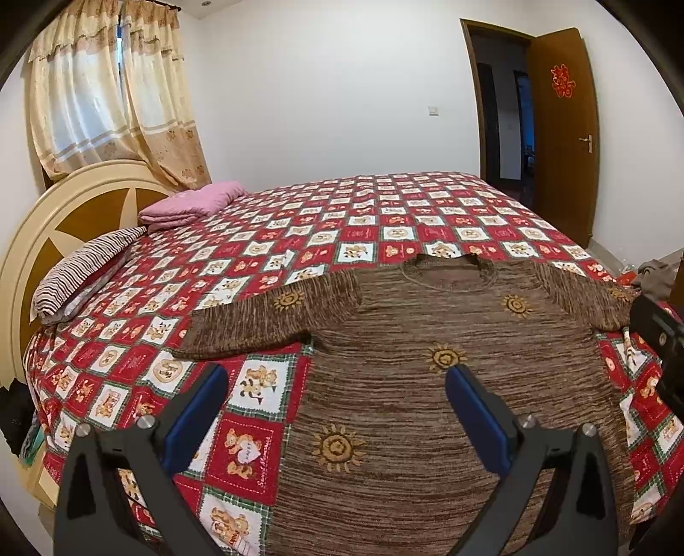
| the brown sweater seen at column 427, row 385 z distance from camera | 264 millimetres |
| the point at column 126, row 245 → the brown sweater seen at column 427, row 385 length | 1155 millimetres |
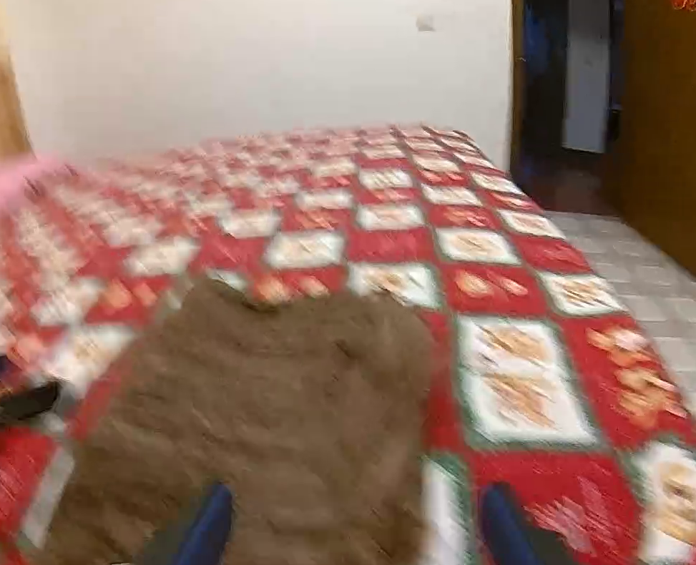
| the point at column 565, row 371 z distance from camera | 297 millimetres |
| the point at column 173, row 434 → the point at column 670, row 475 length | 317 millimetres |
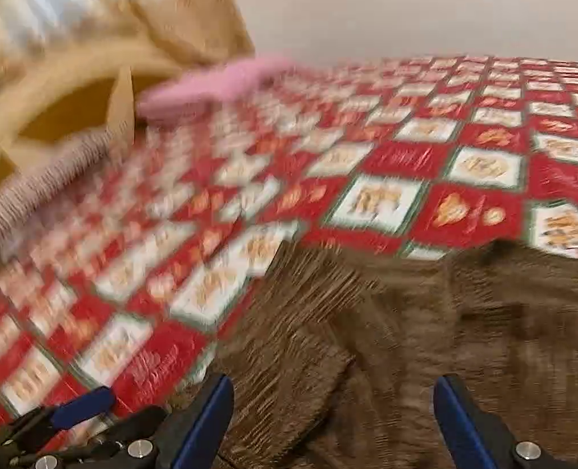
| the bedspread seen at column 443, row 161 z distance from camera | 371 millimetres |
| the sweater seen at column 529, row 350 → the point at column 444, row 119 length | 422 millimetres |
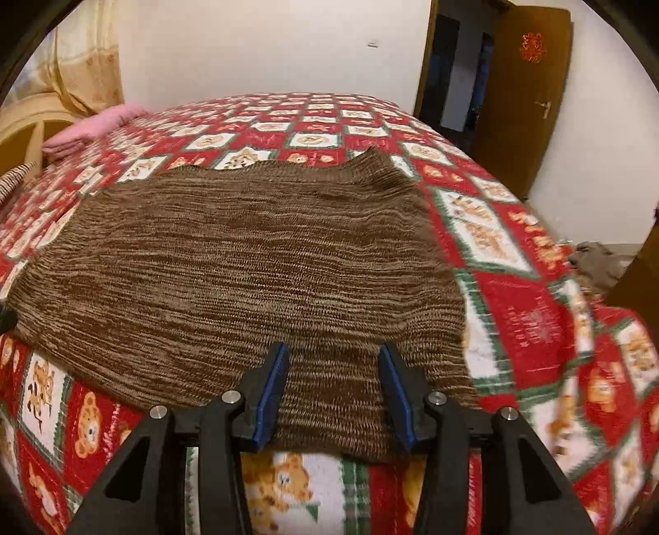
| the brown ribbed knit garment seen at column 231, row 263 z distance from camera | 153 millimetres |
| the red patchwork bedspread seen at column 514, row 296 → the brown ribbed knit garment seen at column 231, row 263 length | 210 millimetres |
